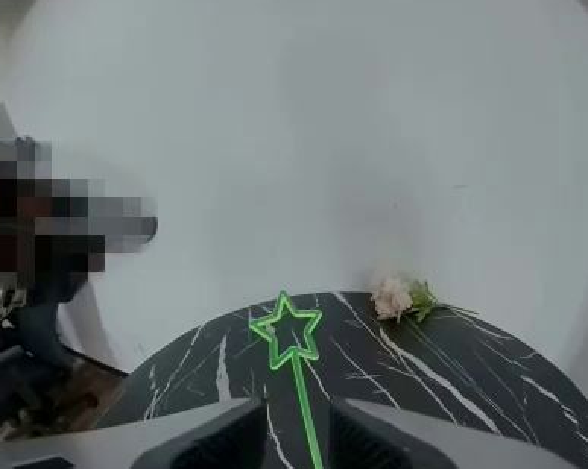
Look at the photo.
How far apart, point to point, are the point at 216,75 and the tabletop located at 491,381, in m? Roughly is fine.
0.94
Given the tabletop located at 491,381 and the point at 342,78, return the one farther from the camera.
point at 342,78
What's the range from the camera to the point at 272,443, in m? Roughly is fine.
0.21
